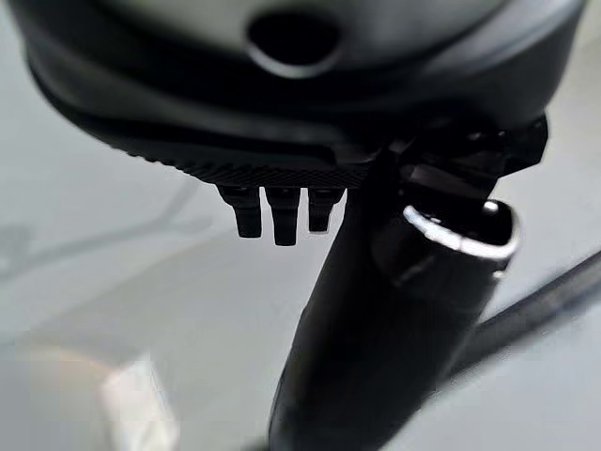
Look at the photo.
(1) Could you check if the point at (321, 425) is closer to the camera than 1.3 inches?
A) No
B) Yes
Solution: A
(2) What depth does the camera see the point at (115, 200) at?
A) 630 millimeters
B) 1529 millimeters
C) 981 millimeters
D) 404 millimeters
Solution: D
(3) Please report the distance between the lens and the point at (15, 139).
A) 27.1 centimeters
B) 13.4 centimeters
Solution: A
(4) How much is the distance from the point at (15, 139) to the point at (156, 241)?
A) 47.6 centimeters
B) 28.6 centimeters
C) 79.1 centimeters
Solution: B
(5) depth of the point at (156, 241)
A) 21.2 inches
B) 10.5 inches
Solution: A
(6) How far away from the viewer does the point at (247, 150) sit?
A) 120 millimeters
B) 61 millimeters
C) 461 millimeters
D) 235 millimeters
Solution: B
